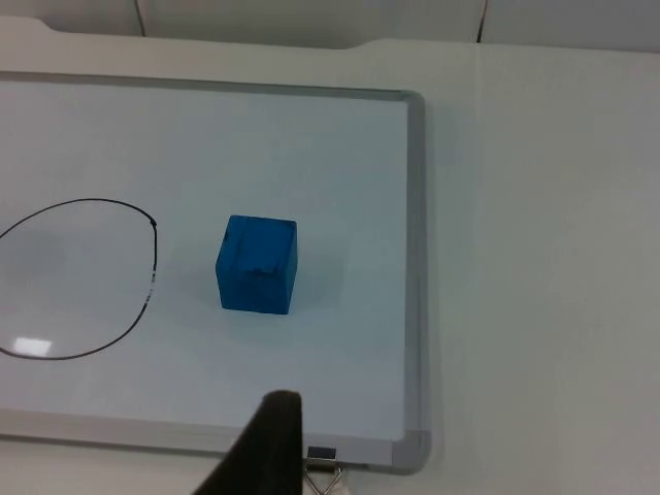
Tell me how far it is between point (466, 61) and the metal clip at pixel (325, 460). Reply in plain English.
The vector from point (466, 61) to the metal clip at pixel (325, 460) has a length of 481 mm.
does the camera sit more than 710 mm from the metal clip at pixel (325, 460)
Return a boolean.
false
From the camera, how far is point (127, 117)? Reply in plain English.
Relative to the camera, point (127, 117) sits at a depth of 613 mm.
